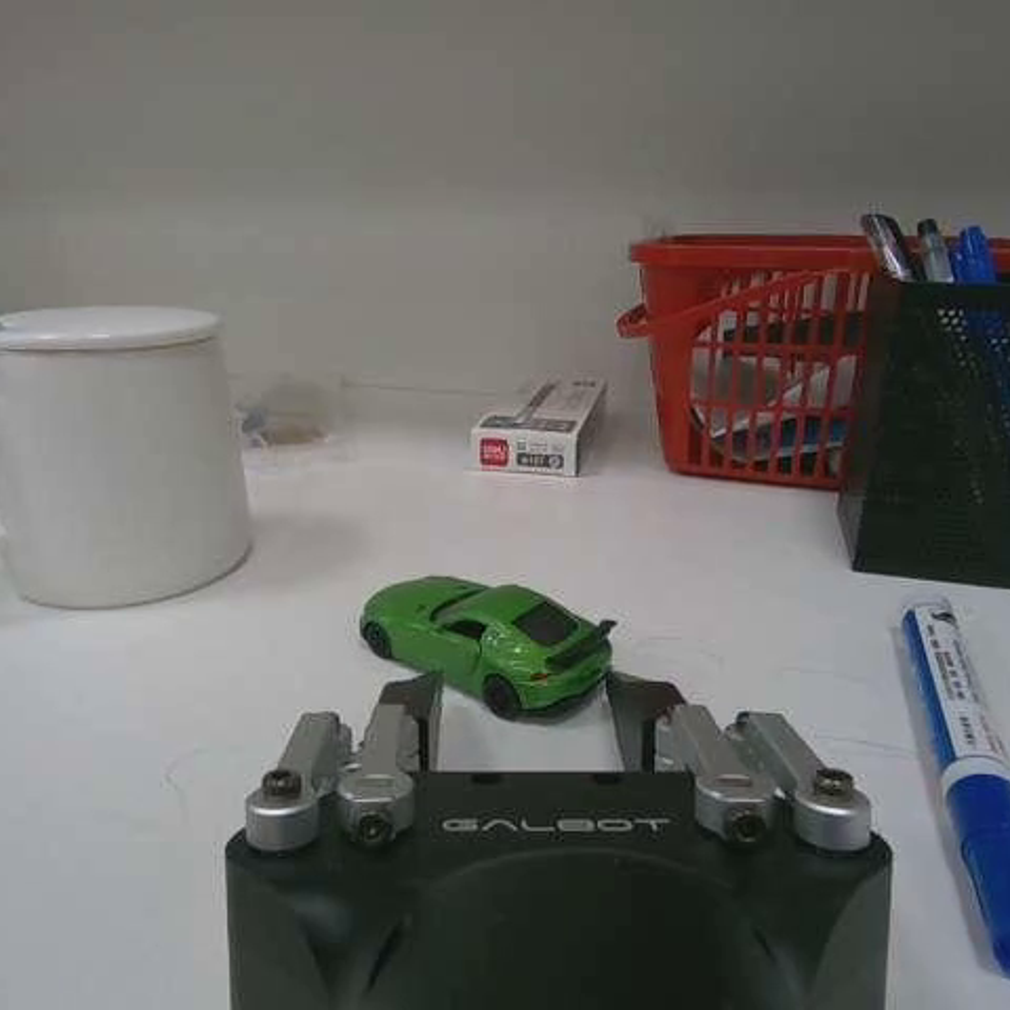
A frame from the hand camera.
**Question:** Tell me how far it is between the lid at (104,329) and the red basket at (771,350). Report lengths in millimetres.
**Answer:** 283 mm

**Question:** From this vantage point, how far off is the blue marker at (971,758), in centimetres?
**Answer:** 18.6 cm

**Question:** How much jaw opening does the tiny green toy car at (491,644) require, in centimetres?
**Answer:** 3.5 cm

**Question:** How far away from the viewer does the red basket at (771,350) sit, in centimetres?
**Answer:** 38.4 cm

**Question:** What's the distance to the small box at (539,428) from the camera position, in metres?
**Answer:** 0.437 m

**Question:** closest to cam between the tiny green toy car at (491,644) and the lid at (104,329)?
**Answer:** The tiny green toy car

